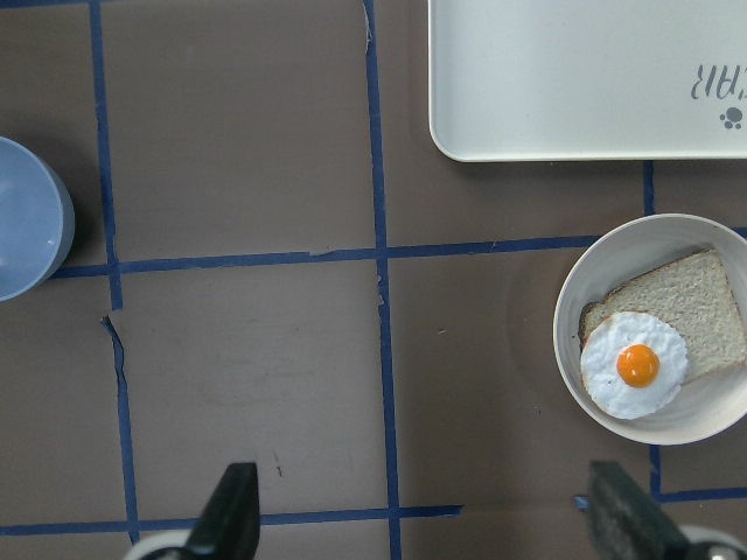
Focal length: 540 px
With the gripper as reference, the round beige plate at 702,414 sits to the right.
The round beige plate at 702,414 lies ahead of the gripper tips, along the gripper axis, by 31 cm.
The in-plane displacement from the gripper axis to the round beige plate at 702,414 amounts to 27 cm to the right and 10 cm down.
